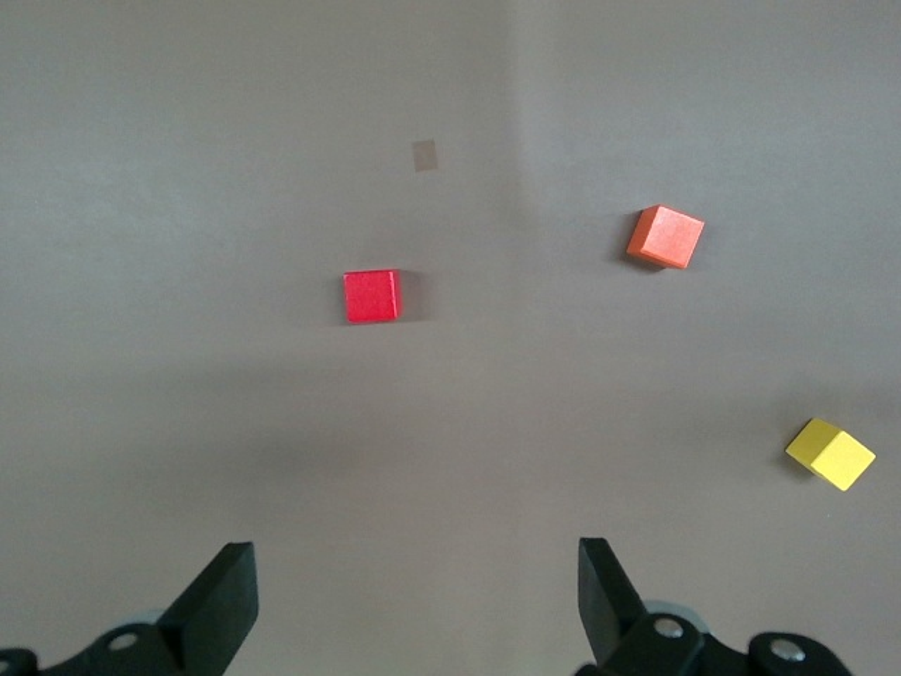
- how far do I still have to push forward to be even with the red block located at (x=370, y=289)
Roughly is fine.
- 384 millimetres
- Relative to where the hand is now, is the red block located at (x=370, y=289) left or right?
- left
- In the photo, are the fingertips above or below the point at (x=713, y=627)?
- above
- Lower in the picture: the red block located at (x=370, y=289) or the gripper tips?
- the gripper tips
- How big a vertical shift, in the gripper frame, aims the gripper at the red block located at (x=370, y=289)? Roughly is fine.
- up 83 millimetres
